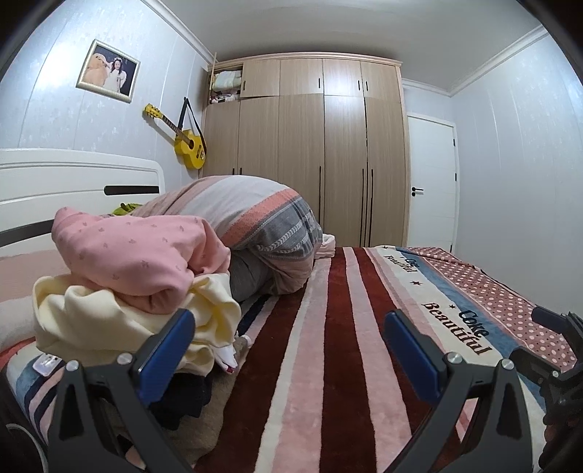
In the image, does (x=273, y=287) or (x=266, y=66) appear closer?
(x=273, y=287)

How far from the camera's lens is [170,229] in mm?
184

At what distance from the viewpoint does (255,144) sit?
6.830 ft

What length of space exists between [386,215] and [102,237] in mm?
2228

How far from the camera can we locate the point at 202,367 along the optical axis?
19.0 centimetres

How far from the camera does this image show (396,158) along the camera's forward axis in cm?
193.3

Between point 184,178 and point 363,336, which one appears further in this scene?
point 184,178

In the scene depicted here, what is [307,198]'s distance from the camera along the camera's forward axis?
6.959 ft

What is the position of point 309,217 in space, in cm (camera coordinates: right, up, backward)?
(6.3, 9.1, -72.8)

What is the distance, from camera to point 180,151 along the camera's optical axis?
1773 millimetres

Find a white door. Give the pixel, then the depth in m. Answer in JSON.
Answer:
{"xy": [432, 182], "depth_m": 2.413}

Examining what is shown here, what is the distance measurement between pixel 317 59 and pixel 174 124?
64.39 inches

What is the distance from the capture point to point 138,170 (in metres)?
1.19

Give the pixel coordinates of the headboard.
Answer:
[73,182]

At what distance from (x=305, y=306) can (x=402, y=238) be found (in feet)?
6.02

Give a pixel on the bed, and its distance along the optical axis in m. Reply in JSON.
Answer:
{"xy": [339, 364], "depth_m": 0.376}

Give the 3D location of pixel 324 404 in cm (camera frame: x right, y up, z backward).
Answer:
(5.2, -24.6, -27.9)

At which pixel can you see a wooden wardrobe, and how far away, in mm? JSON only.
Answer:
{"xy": [321, 153], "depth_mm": 2018}

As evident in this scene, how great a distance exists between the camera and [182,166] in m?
1.90

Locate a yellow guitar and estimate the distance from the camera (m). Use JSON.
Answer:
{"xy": [186, 144], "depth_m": 1.799}

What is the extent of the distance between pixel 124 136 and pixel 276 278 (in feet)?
4.83

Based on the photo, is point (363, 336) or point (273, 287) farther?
point (273, 287)

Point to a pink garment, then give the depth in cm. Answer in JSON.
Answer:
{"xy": [135, 251], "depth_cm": 14.3}
